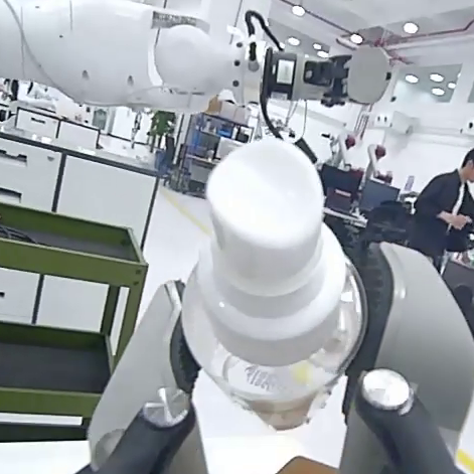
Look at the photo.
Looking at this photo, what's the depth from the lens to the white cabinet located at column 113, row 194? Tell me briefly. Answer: Its depth is about 68.9 inches.
